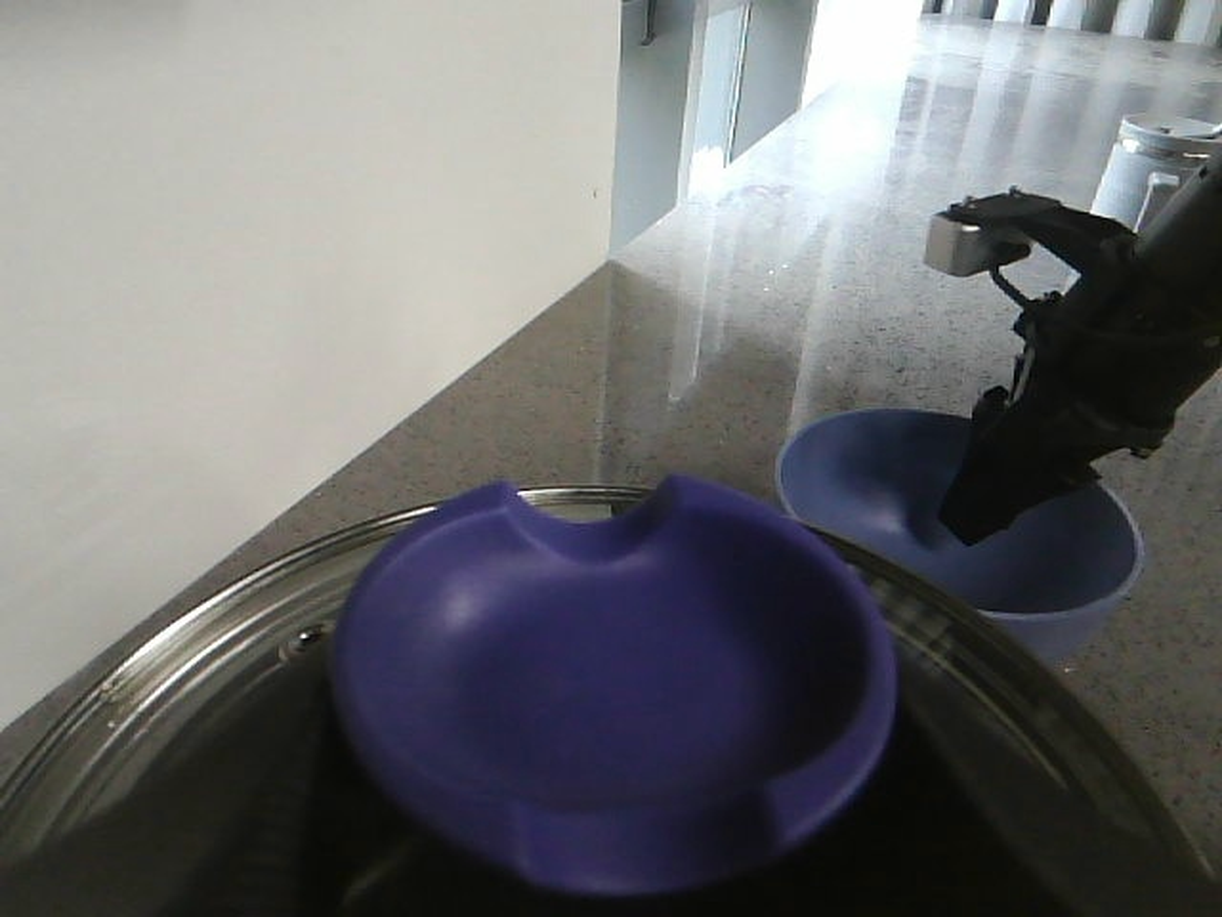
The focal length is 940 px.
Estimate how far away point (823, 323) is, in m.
0.707
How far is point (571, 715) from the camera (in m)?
0.107
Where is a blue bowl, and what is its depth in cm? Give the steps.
Position in the image: (625, 705)
Edge pixels: (335, 698), (894, 674)
Size in pixels = √((894 − 335)² + (698 − 674)²) = 560 px
Physical size ≈ 5.9 cm
Depth = focal length × physical size / size in pixels = 940 × 5.9 / 560 = 9.9 cm
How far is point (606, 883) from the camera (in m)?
0.082
